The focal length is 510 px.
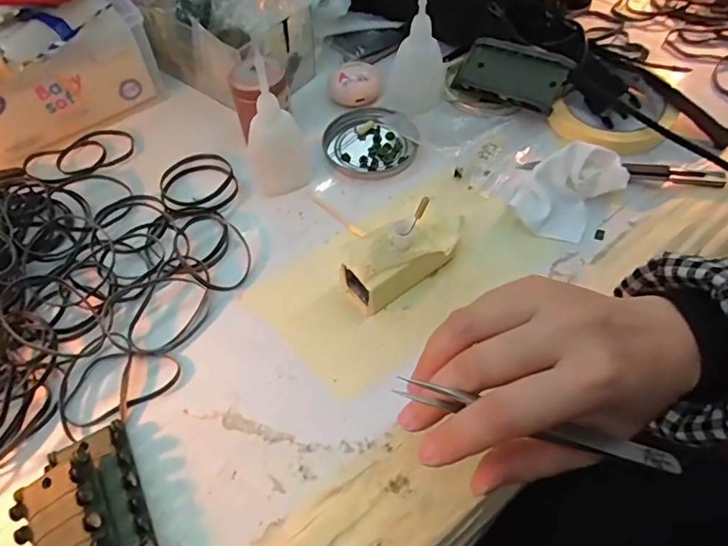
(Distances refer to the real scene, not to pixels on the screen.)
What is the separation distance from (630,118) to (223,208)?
332mm

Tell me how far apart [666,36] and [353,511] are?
519 mm

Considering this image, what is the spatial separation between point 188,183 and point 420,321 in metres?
0.222

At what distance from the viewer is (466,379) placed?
22.0 cm

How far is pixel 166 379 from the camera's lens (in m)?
0.318

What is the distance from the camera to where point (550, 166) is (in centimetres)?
38.4

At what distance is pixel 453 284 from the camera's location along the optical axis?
35.7 centimetres

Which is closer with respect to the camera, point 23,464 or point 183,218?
point 23,464

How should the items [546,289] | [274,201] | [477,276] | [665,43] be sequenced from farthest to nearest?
1. [665,43]
2. [274,201]
3. [477,276]
4. [546,289]

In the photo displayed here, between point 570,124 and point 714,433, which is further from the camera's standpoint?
point 570,124

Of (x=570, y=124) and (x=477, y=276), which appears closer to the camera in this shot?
(x=477, y=276)

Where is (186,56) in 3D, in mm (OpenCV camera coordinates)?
(-167, -203, 469)

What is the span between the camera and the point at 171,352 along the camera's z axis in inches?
13.00

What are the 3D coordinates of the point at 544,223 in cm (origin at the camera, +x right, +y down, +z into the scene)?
(12.9, -3.5, 37.8)

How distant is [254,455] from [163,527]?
0.060 meters

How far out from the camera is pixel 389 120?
44.6cm

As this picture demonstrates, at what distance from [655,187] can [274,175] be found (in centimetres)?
28.8

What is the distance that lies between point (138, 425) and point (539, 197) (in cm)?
31.5

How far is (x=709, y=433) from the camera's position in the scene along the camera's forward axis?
0.259 meters

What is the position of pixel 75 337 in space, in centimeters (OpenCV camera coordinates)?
(-19.7, 4.4, 33.7)

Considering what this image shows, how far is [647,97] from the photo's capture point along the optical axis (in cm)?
44.6

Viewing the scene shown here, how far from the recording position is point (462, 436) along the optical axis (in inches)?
8.39

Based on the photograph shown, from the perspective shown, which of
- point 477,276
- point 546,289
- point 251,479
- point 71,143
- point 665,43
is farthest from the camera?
point 665,43
